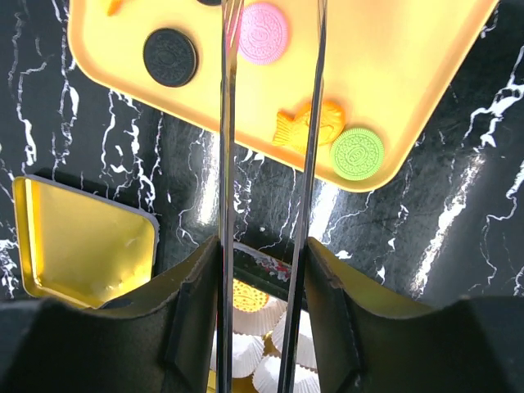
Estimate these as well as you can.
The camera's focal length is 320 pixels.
> does the paper cup @ (x=268, y=370) fall within 8 inches of gripper tips
1. Yes
2. No
2. No
> Looking at the image, how far left or right of the fingertips is the black disc @ (x=169, y=53)?
1. 3.0 inches left
2. 3.0 inches right
1. 3.0 inches left
> Determine whether the gripper is lined up with the orange fish @ (x=291, y=133) to a tolerance of 0.96 inches.
1. No
2. Yes
1. No
> Looking at this frame, how far are the fingertips from the pink cookie?
1. 14.3 inches
2. 1.6 inches
3. 6.9 inches
4. 3.4 inches
3. 6.9 inches
